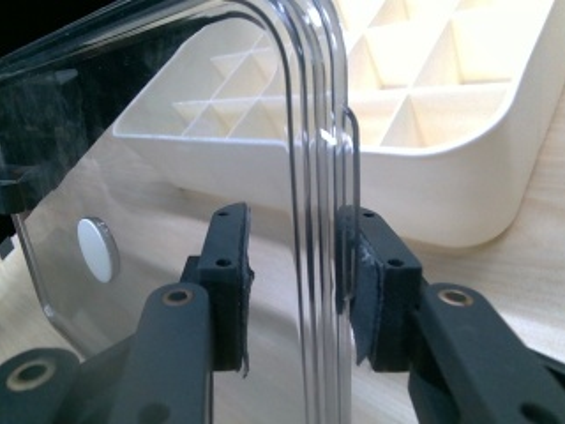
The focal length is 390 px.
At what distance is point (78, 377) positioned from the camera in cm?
5.6

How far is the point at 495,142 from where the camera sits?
13.8cm

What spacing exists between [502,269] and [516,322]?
0.025 metres

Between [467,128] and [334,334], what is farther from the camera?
[467,128]

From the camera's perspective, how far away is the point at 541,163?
0.201 meters

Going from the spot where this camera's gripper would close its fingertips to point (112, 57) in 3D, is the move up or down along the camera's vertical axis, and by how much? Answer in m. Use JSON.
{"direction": "up", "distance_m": 0.079}

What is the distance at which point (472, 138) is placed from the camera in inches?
5.18

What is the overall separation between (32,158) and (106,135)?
0.265 feet

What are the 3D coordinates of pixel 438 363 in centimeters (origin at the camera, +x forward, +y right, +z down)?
(6.5, 2.6, 2.5)

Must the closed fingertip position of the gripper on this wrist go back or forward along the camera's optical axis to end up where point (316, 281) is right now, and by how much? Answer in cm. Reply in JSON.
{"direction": "back", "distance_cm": 2.0}

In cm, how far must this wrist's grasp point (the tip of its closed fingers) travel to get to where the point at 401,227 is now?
10.1

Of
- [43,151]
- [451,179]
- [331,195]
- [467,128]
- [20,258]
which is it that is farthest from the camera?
[20,258]

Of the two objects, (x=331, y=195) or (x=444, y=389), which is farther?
(x=331, y=195)

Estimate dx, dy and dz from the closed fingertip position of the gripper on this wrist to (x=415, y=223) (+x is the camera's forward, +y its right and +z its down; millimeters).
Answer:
(73, 61, -1)

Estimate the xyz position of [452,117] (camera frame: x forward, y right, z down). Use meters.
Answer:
(0.201, 0.087, -0.048)

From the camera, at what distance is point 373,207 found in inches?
7.51

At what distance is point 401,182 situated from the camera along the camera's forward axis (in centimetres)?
16.1

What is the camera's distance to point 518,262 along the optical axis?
0.177 metres

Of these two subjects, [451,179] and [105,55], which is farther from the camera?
[105,55]

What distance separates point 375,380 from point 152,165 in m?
0.148

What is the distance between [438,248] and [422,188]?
5.3cm

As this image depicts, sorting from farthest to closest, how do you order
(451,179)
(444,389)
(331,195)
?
(451,179) → (331,195) → (444,389)

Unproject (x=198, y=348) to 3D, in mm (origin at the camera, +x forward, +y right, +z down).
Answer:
(56, -13, 20)

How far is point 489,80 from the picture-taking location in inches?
9.66

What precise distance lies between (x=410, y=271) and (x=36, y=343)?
0.355m

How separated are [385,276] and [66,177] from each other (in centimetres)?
22.3

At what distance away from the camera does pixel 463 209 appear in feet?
0.539
